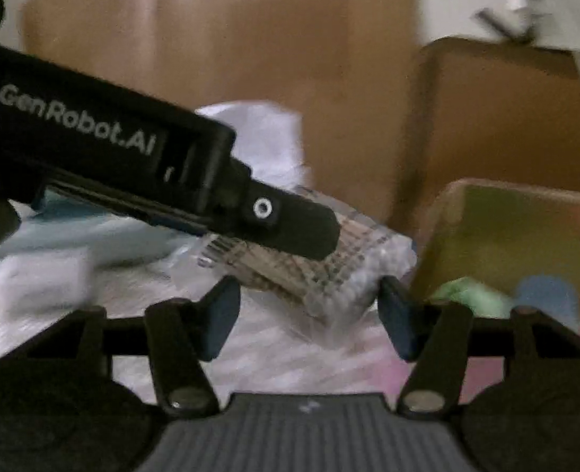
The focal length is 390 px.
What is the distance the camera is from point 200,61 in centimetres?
52.2

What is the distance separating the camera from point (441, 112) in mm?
426

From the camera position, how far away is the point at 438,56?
1.333 feet

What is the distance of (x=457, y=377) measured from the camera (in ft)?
0.207

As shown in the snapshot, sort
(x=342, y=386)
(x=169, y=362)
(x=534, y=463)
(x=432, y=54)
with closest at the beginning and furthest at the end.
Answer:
(x=534, y=463) < (x=169, y=362) < (x=342, y=386) < (x=432, y=54)

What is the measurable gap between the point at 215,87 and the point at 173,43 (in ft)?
0.349

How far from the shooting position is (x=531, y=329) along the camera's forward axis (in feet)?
0.243

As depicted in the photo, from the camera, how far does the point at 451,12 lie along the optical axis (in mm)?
392

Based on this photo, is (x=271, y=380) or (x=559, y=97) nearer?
(x=271, y=380)

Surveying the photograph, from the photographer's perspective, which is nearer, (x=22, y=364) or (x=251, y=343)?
(x=22, y=364)

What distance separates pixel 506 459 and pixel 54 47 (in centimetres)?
86.9

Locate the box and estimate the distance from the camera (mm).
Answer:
(553, 222), 355 mm

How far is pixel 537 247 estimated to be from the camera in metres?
0.368

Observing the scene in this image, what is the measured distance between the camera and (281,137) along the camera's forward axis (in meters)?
0.425

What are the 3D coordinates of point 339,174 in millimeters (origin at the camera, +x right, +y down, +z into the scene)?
(65, -81, 509)

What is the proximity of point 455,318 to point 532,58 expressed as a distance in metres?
0.437

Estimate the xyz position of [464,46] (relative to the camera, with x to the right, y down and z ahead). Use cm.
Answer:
(20.6, -22.0, 39.2)

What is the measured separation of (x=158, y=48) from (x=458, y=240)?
512 mm
